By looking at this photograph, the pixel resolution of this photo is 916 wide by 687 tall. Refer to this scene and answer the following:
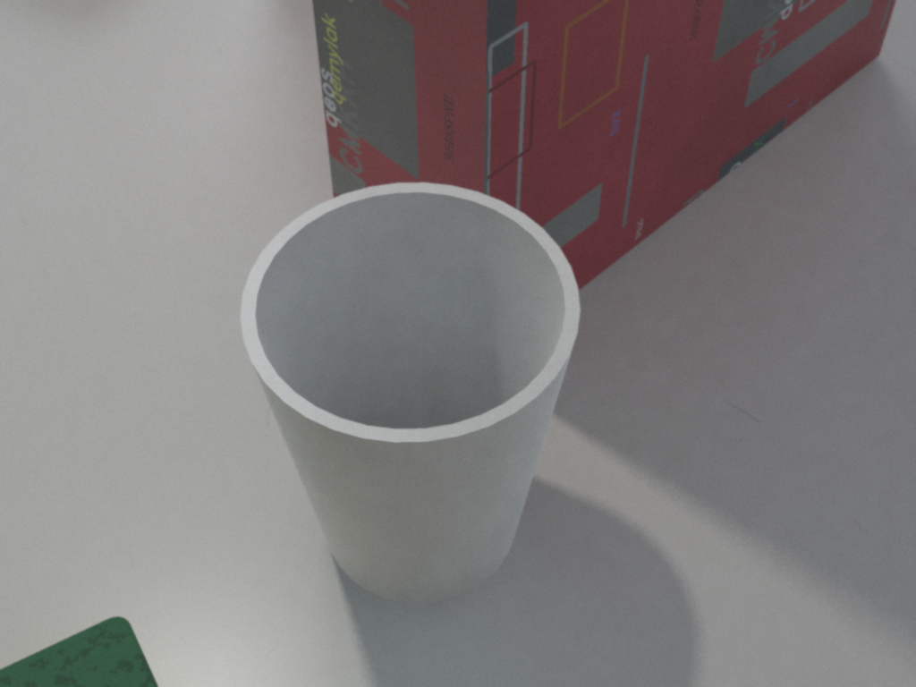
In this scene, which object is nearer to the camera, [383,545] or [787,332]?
[383,545]

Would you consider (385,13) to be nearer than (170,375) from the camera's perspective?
Yes

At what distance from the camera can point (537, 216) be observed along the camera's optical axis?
13.37 inches

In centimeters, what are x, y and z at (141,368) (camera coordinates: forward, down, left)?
(36.8, 0.7, 8.7)

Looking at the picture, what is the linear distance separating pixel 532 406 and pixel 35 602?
0.466 ft

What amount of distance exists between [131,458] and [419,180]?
4.12 inches

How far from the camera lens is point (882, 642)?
1.038 ft

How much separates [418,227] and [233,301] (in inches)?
3.99

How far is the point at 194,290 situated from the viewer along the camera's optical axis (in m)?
0.385

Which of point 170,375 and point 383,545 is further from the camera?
point 170,375

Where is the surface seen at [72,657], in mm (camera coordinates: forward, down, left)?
(276, 65, 79)

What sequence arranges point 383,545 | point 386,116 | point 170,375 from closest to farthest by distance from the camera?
point 383,545 < point 386,116 < point 170,375

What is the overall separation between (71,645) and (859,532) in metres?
0.190

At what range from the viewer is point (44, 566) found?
0.330m

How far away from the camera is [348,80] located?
331mm

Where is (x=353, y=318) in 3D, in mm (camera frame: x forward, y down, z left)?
(312, -6, 24)

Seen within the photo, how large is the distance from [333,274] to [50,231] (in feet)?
0.454

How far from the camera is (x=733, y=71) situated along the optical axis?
373 mm

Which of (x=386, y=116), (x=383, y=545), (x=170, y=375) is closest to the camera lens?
(x=383, y=545)

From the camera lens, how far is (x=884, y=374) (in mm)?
366

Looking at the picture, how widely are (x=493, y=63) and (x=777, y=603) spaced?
5.72 inches

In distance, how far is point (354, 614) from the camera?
0.321 metres

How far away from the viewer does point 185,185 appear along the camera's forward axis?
0.412 m
